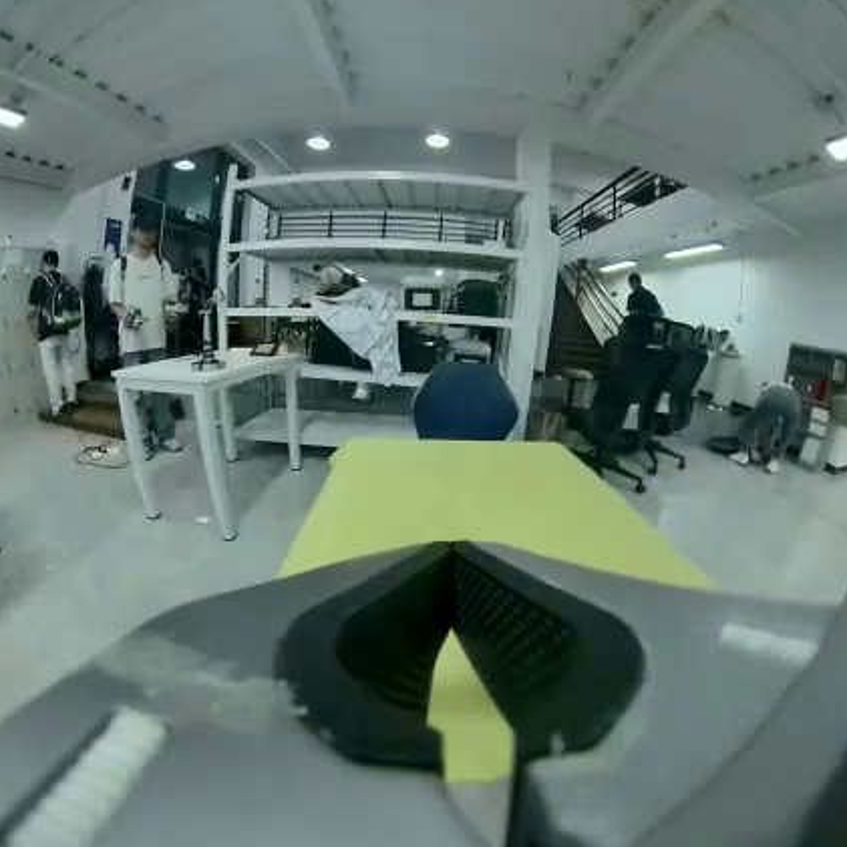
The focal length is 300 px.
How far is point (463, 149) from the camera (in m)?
5.89
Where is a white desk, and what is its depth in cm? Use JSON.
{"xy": [202, 379], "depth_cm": 97.2}
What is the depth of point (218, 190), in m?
5.27
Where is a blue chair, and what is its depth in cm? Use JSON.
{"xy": [465, 403], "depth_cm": 125.7}
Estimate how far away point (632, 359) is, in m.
1.51
